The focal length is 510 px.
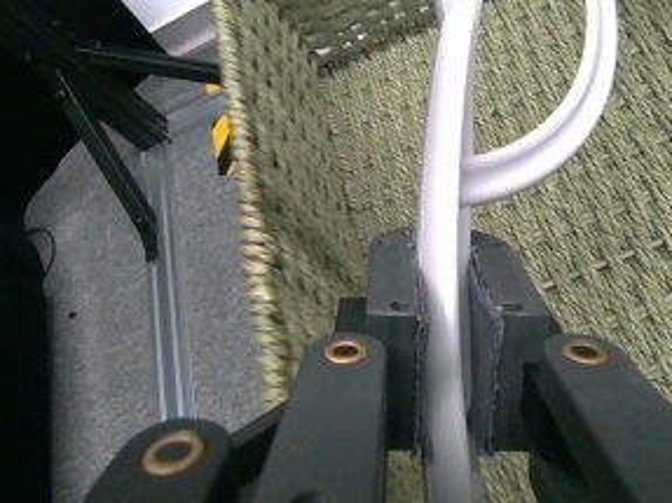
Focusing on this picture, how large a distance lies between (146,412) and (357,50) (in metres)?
0.885

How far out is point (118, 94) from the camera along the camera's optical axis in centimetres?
116.2

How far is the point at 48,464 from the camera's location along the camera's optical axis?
1004mm

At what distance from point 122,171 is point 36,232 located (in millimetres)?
348

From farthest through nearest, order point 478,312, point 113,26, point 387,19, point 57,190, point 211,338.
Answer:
1. point 57,190
2. point 113,26
3. point 211,338
4. point 387,19
5. point 478,312

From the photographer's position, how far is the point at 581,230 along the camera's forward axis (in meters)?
0.215

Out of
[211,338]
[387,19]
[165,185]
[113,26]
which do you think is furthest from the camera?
[165,185]

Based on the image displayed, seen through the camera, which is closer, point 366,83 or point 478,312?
point 478,312

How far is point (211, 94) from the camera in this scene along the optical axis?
1.281 meters

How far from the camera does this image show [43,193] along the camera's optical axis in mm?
1353

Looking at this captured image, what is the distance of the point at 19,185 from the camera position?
1.195 m

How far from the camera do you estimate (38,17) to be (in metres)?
0.983

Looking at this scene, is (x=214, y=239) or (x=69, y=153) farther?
(x=69, y=153)

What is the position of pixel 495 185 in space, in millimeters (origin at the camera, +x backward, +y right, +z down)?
(-99, 32, -13)

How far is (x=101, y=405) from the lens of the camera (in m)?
1.029

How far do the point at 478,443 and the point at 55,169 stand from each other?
1362 millimetres

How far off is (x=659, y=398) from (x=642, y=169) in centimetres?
19.1

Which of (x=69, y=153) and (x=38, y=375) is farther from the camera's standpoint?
(x=69, y=153)

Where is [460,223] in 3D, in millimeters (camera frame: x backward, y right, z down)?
(-96, 24, -5)

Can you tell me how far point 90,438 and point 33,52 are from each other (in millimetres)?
743

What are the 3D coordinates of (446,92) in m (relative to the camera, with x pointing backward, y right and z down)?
(-0.098, 0.022, -0.031)

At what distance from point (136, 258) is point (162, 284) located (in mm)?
104

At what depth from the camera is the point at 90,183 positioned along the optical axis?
51.20 inches
